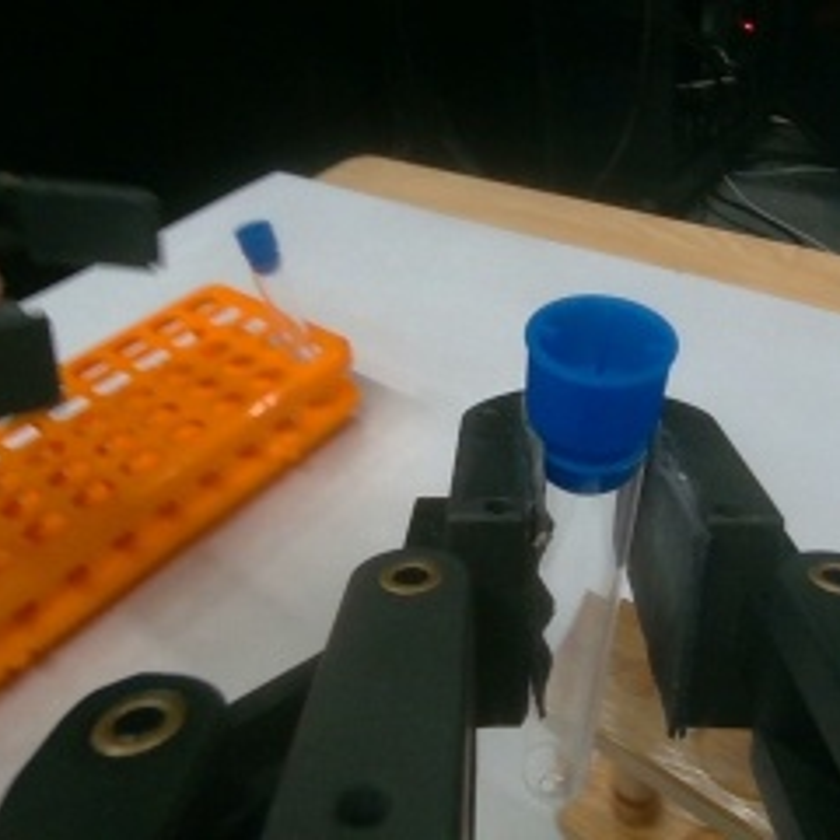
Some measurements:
**How far should the jaws open to grab the blue cap at pixel (603, 341) (mm)?**
13 millimeters

**At what distance from the camera does the orange rack appear (mm)?**
311 millimeters

**Estimate the camera's range to the blue cap at pixel (603, 341). Give it in mm.**
71 millimeters

**Whats the length of the blue cap at pixel (603, 341)
Give it in mm.**
19 millimeters

